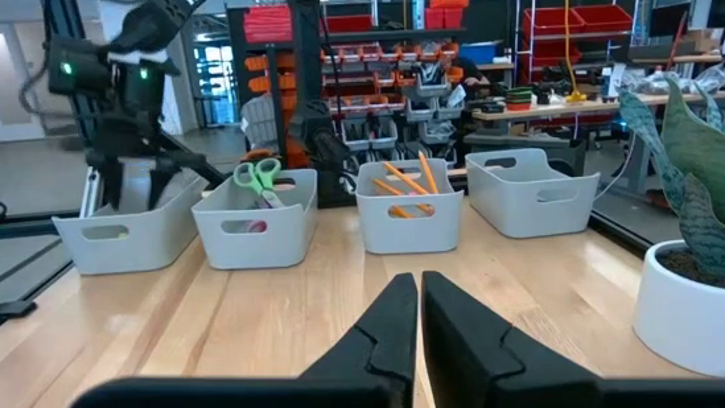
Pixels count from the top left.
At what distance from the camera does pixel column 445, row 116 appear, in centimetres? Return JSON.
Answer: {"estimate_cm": 227.7}
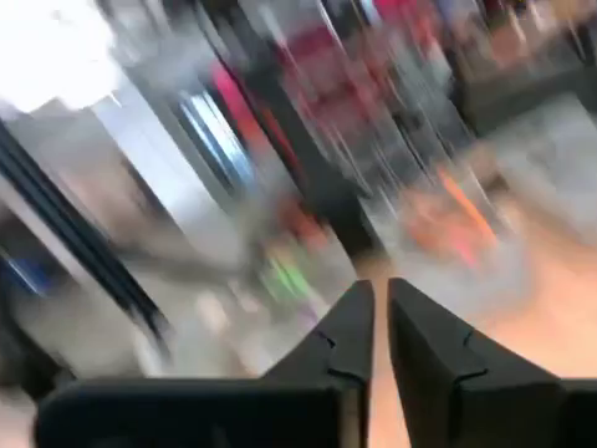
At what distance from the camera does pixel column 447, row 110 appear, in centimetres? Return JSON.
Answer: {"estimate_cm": 207.4}
